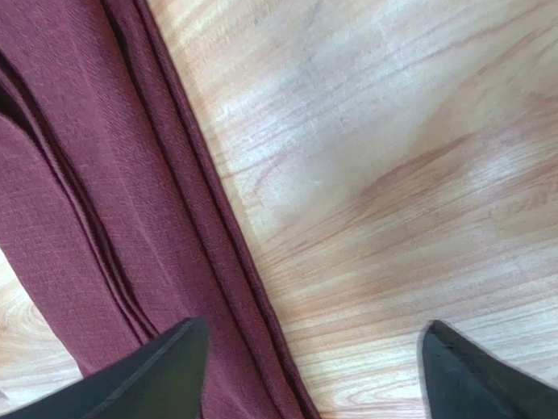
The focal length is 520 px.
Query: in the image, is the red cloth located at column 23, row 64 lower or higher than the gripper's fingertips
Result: Higher
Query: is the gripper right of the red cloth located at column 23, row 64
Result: Yep
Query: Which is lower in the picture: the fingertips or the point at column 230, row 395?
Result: The point at column 230, row 395
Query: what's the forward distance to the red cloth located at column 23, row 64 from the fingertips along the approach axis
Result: Approximately 12.4 cm
